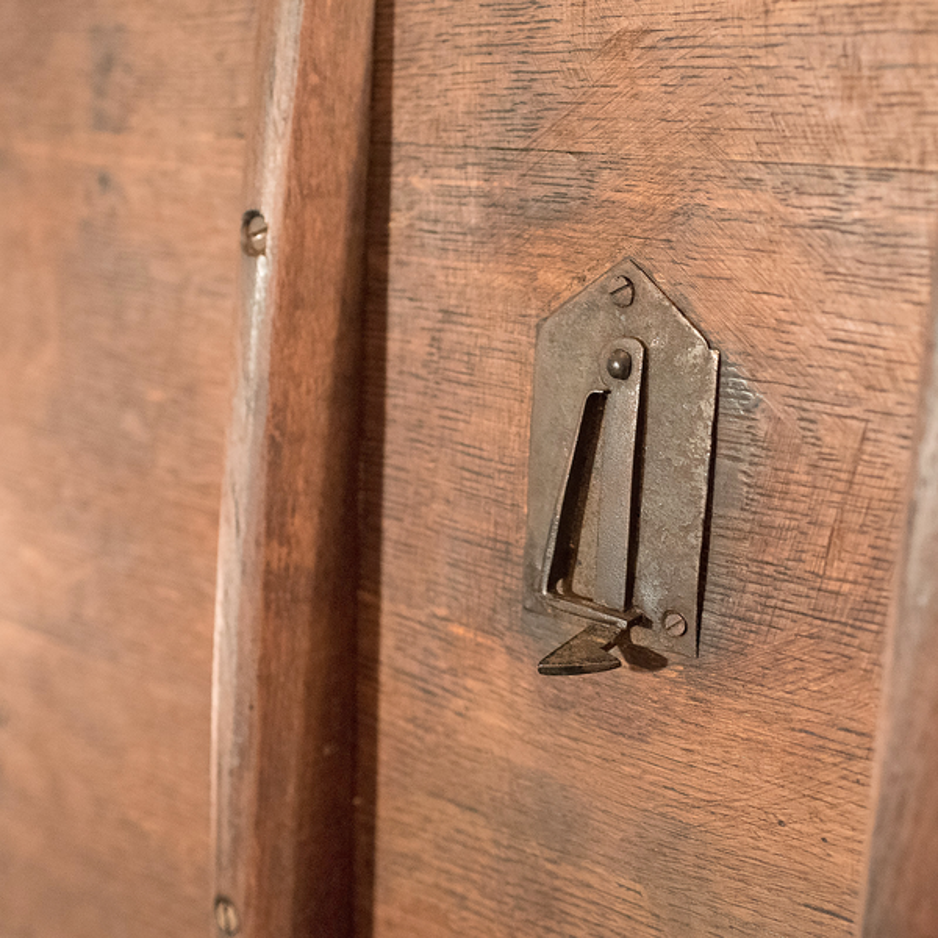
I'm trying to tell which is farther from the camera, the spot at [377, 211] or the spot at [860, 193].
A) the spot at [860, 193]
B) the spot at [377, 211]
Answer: B)
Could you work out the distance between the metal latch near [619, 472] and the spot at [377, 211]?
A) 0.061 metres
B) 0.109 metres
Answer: B)
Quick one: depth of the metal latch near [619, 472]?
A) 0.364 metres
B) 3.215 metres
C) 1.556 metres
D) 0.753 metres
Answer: A)
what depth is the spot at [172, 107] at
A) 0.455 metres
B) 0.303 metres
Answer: A)
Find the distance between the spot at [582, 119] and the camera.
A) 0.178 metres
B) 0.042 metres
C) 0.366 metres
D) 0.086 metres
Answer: C)
